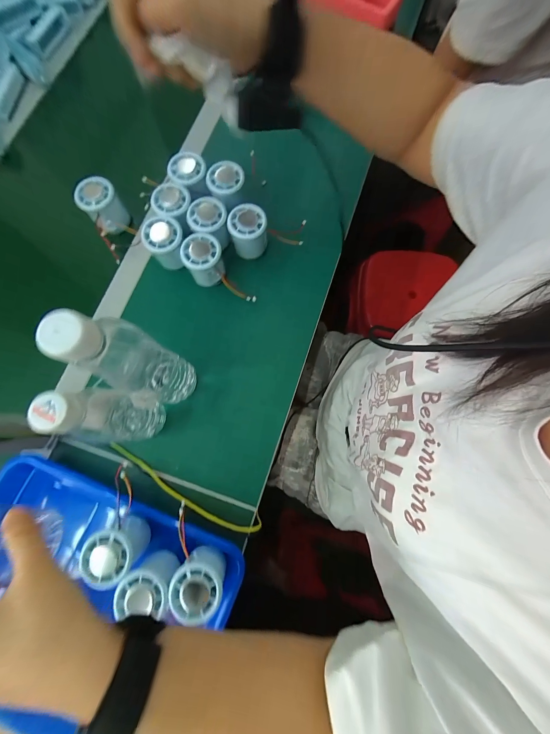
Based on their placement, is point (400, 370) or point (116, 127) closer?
point (400, 370)

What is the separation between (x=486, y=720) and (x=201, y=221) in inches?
20.68

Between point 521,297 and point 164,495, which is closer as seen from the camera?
point 521,297

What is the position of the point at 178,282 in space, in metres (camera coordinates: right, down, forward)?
(-0.164, -0.145, 0.445)

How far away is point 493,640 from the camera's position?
0.157 metres

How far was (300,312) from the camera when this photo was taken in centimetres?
50.7

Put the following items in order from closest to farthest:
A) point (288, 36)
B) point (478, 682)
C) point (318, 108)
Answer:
1. point (478, 682)
2. point (288, 36)
3. point (318, 108)

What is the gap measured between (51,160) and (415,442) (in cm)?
113.6

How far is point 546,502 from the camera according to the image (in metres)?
0.137

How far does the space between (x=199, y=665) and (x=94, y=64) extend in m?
1.098

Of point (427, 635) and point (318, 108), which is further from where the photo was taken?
point (318, 108)

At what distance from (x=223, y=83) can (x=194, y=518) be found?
1.577 feet

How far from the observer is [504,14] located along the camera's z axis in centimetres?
39.5

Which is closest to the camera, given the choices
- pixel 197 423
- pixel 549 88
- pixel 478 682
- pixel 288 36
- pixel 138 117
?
pixel 478 682

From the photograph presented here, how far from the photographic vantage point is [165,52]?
0.224 m

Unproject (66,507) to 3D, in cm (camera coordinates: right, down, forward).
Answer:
(-28.2, 18.9, 35.2)

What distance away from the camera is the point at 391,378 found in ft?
0.939

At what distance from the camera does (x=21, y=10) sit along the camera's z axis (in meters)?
0.510

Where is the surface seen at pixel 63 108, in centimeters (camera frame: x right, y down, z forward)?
(-55.3, -67.5, 68.2)

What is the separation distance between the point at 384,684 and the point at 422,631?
0.047 metres

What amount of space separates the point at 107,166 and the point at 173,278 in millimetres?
715

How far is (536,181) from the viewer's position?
189 millimetres

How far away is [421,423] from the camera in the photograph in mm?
231
